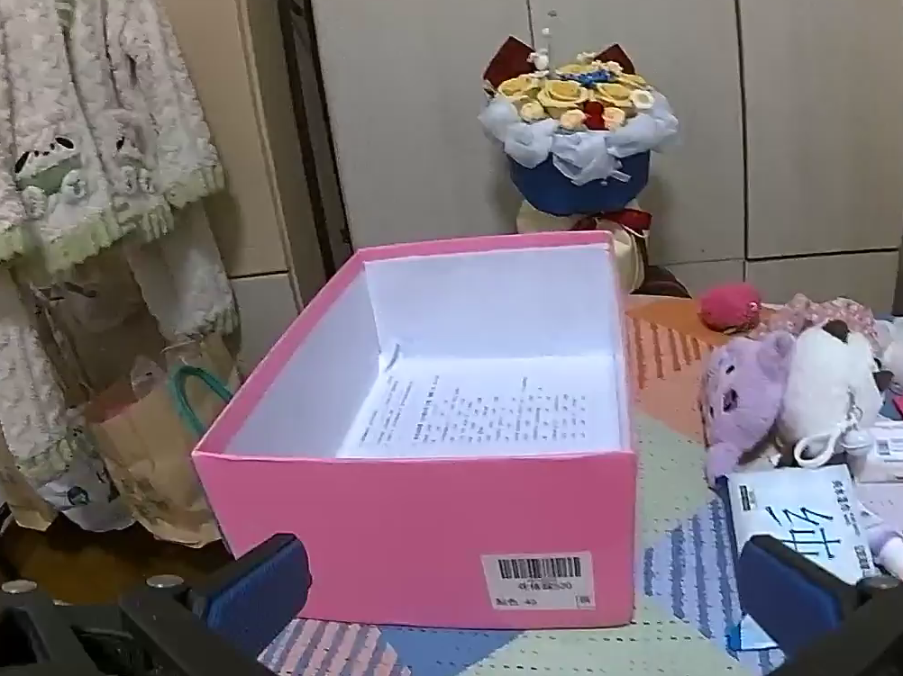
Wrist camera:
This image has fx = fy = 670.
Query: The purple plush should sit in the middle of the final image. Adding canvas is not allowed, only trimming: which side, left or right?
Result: left
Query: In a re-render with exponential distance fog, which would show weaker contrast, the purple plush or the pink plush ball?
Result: the pink plush ball
